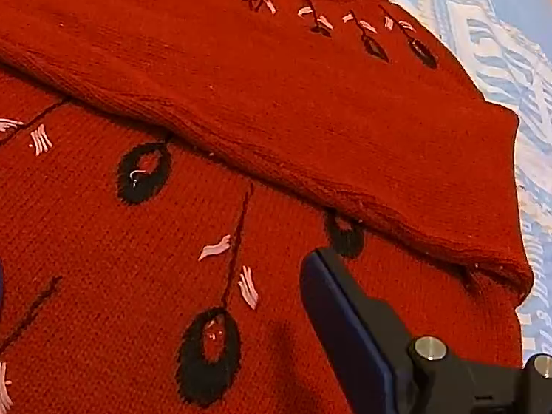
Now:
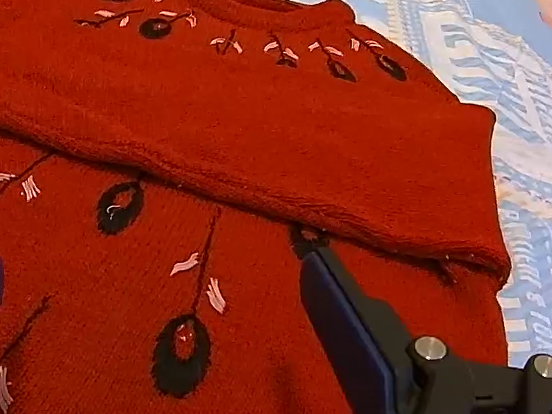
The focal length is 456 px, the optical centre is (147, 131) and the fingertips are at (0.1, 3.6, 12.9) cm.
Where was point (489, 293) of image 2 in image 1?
[510, 307]
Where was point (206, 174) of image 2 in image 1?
[240, 144]
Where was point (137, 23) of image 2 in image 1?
out of view
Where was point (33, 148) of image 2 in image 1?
[46, 93]
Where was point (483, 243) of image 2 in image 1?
[509, 255]
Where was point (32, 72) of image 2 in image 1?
[49, 7]
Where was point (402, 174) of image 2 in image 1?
[434, 168]
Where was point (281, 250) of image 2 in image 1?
[315, 240]
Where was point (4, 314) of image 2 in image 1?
[7, 300]
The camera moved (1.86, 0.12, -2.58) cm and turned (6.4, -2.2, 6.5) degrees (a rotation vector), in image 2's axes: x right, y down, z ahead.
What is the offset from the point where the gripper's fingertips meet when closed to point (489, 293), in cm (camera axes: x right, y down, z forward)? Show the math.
Same point in image 1: (510, 307)
Lens distortion: too large to triangulate
Depth by eye: about 15.4 cm
Right of the camera: about 15.6 cm
Down from the camera: about 7.3 cm
Offset = (right, down, depth) - fingertips = (15.6, 7.3, 15.4) - (0.1, 3.6, 12.9) = (15.5, 3.7, 2.5) cm
Between the fingers? no
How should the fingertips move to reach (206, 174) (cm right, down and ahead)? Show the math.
Same point in image 1: (240, 144)
Lens distortion: small
With the camera's turn undone = (240, 144) rotated by (-6.4, 2.2, -6.5) degrees = (263, 184)
Parallax in x = 263 - 206 = 57 px
Pixels from centre = 263 - 147 = 116 px
Depth = (focal length * move right - pixels from centre * move ahead) / parallax = (456 * 1.86 - 116 * (-2.58)) / 57 = (848.16 - (-299.28)) / 57 = 1147.44 / 57 = 20.1 cm
Right of the camera = (x - centre x) * depth / focal length = (206 - 147) * 20.1 / 456 = 2.6 cm
Down from the camera = (y - centre y) * depth / focal length = (174 - 131) * 20.1 / 456 = 1.9 cm
Offset = (right, down, depth) - fingertips = (2.6, 1.9, 20.1) - (0.1, 3.6, 12.9) = (2.5, -1.7, 7.2) cm
Between the fingers? no
